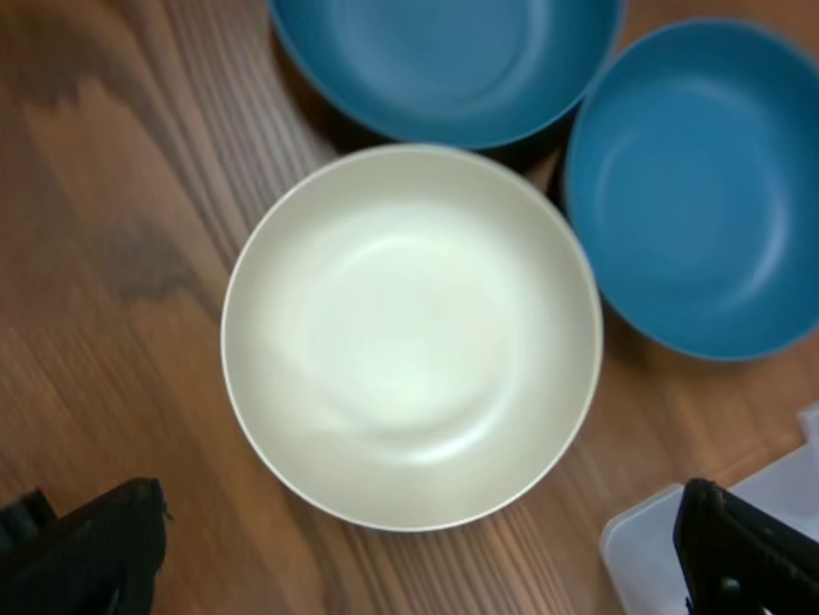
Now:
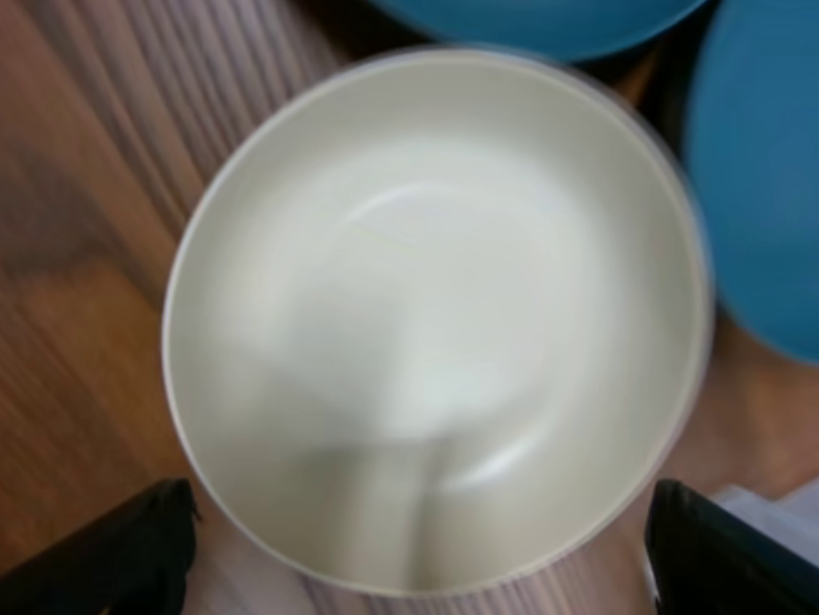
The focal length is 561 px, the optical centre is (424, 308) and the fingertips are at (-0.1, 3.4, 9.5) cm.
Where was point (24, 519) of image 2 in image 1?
[110, 477]
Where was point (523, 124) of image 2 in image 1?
[457, 193]
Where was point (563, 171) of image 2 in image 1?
[489, 226]
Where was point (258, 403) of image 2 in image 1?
[289, 394]
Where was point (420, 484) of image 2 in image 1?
[407, 458]
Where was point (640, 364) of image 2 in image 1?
[563, 360]
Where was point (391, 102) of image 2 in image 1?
[367, 179]
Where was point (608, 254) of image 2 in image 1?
[529, 284]
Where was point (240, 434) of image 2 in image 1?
[273, 409]
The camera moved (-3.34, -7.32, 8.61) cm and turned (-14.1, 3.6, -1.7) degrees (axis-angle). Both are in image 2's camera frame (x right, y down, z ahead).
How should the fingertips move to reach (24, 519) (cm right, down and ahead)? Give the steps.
In image 1: (110, 477)
Lens distortion: small
Corrected for the turn = (110, 477) rotated by (14.1, -3.6, 1.7) degrees = (73, 328)
Disparity in y = 328 - 519 = -191 px
Pixels from centre = 328 - 308 = 20 px
Depth = (focal length * move down - pixels from centre * move ahead) / disparity = (561 * (-7.32) - 20 * 8.61) / (-191) = (-4106.52 - 172.2) / (-191) = -4278.72 / (-191) = 22.4 cm
Right of the camera: about -16.2 cm
Down from the camera: about 8.5 cm
From the fingertips = (right, down, depth) - fingertips = (-16.2, 8.5, 22.4) - (-0.1, 3.4, 9.5) = (-16.1, 5.1, 12.9) cm
Would closing now pinch that exact spot? no
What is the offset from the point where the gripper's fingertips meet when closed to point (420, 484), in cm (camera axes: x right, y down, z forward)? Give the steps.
In image 1: (407, 458)
Lens distortion: small
Corrected for the turn = (407, 458) rotated by (14.1, -3.6, 1.7) degrees = (370, 316)
Disparity in y = 316 - 484 = -168 px
Pixels from centre = 316 - 308 = 8 px
Depth = (focal length * move down - pixels from centre * move ahead) / disparity = (561 * (-7.32) - 8 * 8.61) / (-168) = (-4106.52 - 68.88) / (-168) = -4175.4 / (-168) = 24.9 cm
Right of the camera = (x - centre x) * depth / focal length = (420 - 424) * 24.9 / 561 = -0.2 cm
Down from the camera = (y - centre y) * depth / focal length = (484 - 308) * 24.9 / 561 = 7.8 cm
From the fingertips = (right, down, depth) - fingertips = (-0.2, 7.8, 24.9) - (-0.1, 3.4, 9.5) = (-0.1, 4.4, 15.4) cm
Would closing now pinch that exact spot? no
